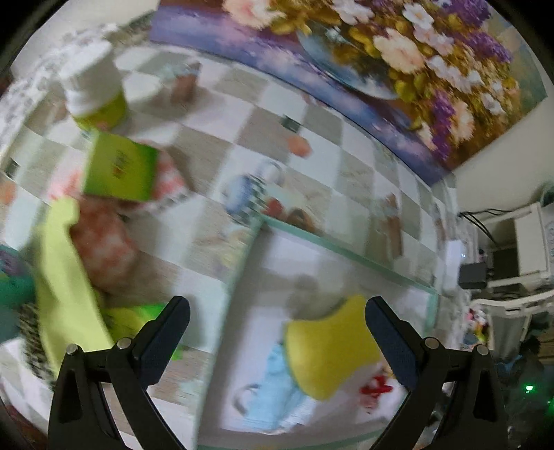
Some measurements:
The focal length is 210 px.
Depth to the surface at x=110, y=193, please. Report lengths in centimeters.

11.7 cm or so.

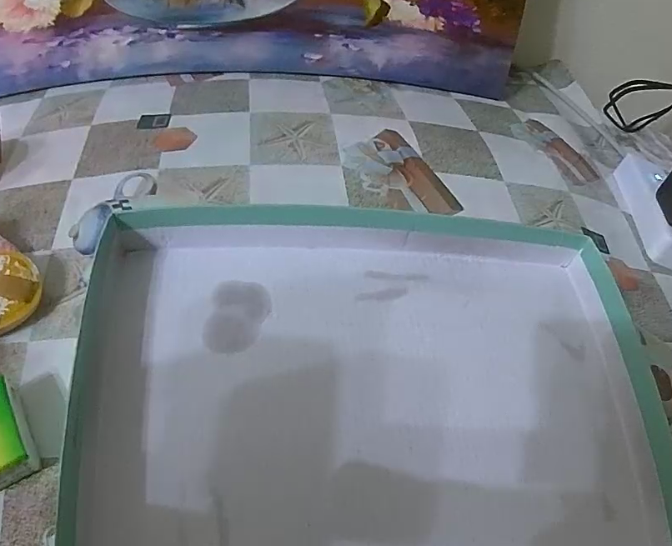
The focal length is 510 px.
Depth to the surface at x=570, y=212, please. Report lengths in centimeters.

37.2 cm or so.

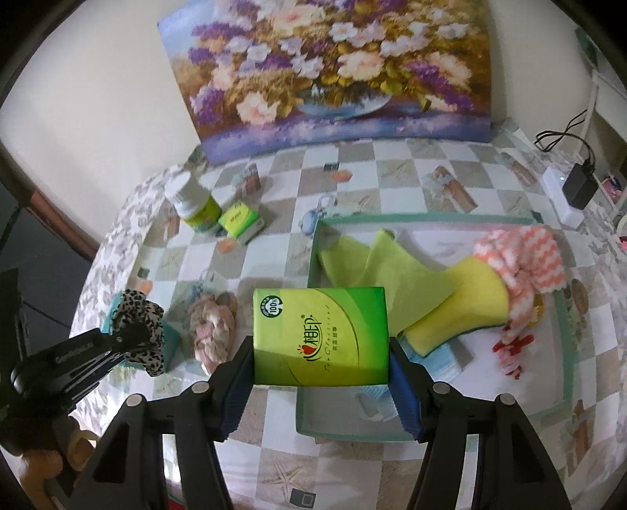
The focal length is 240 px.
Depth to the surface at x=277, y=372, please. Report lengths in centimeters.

10.2 cm or so.

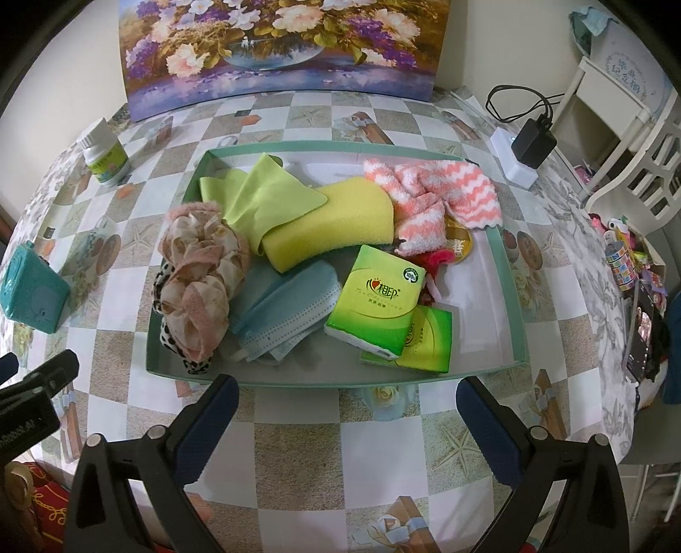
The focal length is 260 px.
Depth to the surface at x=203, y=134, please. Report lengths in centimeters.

27.8 cm or so.

